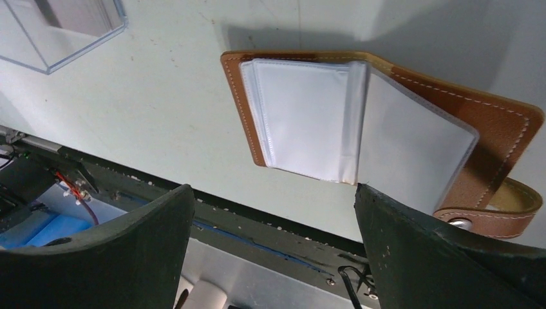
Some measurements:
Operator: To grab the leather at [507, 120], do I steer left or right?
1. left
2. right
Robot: 2
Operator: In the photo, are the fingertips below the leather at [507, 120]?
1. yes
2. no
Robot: 1
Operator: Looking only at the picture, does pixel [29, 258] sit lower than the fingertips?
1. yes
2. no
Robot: 1
